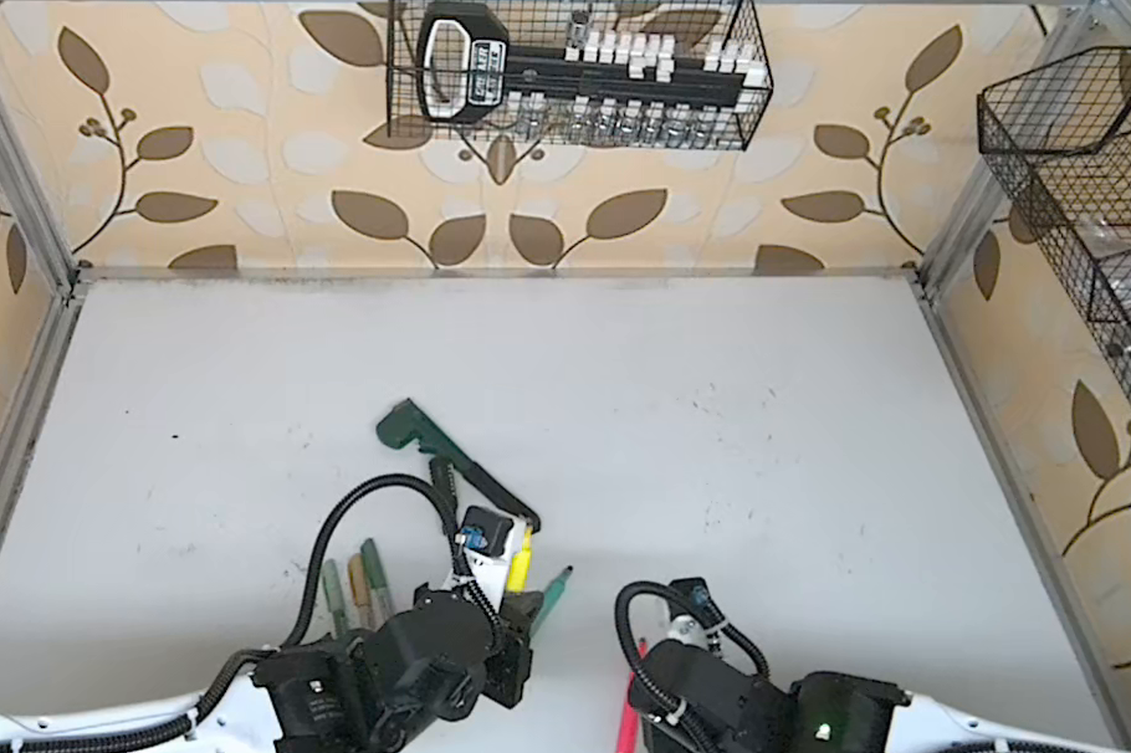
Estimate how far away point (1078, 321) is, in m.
0.77
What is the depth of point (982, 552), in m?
0.96
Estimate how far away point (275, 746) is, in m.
0.54
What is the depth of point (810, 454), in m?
1.05
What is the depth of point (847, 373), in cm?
111.9
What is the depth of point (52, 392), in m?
1.12
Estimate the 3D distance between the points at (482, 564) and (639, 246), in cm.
67.5
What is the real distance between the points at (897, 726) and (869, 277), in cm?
81.1
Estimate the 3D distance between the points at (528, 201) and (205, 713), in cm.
80.0
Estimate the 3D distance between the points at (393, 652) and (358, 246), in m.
0.74
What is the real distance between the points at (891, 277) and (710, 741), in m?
0.83
